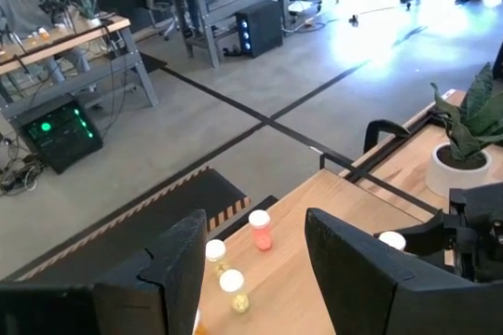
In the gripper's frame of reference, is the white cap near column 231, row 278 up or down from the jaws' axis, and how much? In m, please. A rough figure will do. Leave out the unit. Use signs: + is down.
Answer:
0.18
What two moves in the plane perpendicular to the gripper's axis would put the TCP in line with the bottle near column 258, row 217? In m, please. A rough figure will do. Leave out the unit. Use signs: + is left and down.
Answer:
(-0.03, 0.14)
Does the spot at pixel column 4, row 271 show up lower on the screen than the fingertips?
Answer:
Yes.
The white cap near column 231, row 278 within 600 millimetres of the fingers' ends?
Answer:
Yes.
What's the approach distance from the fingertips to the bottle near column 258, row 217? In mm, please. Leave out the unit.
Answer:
259
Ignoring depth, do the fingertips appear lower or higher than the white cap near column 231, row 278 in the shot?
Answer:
Higher.
